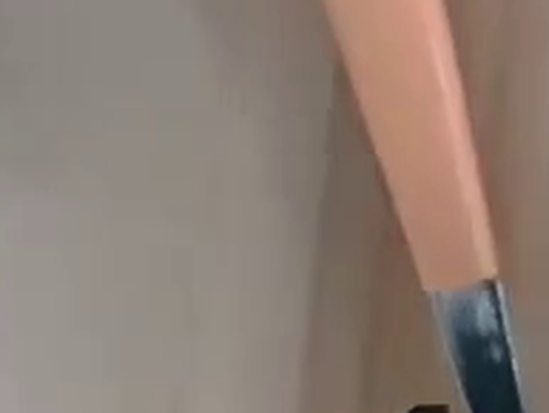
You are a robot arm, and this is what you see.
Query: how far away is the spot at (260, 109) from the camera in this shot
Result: Approximately 13.9 centimetres
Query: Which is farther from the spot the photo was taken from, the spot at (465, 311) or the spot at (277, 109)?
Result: The spot at (277, 109)
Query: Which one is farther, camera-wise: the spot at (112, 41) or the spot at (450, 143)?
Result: The spot at (112, 41)
